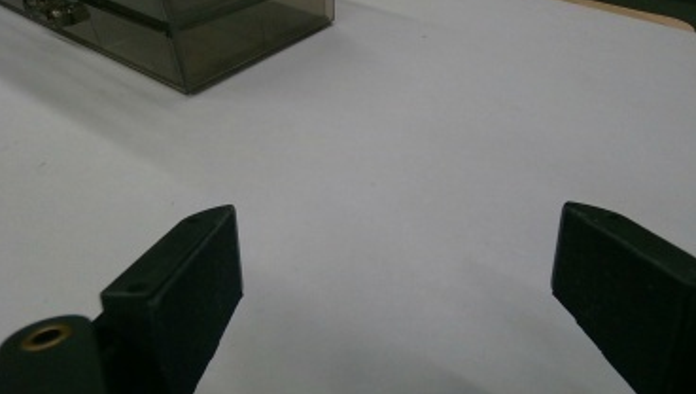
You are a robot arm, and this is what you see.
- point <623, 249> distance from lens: 3 inches
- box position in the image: <180, 27>
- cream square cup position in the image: no cream square cup visible
